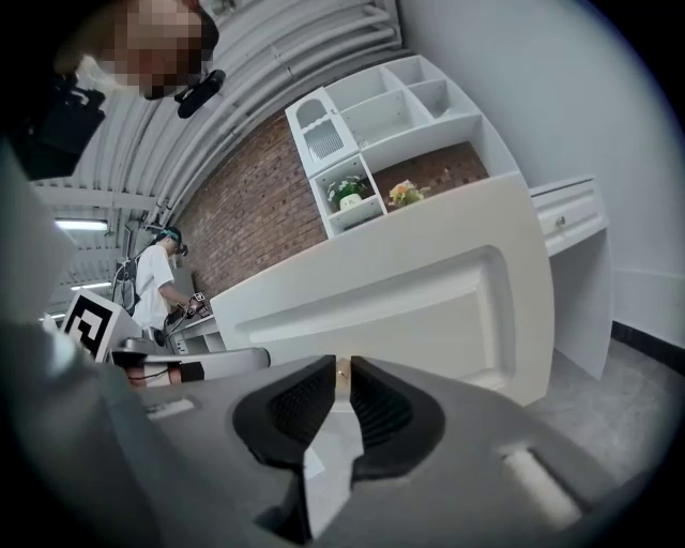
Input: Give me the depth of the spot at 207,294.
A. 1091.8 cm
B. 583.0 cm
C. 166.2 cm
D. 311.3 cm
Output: C. 166.2 cm
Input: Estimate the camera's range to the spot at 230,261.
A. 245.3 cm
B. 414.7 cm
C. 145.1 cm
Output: C. 145.1 cm
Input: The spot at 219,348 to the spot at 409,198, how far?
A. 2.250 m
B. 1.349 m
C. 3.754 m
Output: B. 1.349 m
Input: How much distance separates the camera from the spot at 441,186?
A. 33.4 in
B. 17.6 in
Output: A. 33.4 in
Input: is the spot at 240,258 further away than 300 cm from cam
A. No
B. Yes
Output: A. No
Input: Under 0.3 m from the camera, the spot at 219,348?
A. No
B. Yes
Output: A. No
